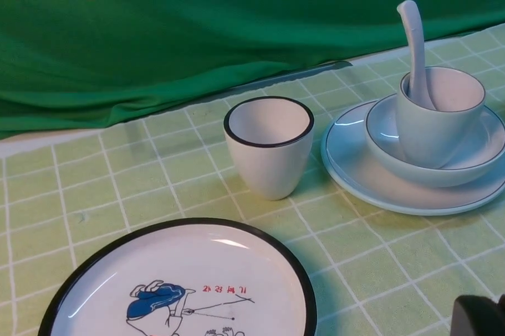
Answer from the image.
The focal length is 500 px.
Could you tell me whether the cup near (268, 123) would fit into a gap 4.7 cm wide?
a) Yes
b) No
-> b
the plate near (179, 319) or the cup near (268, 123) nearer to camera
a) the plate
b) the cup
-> a
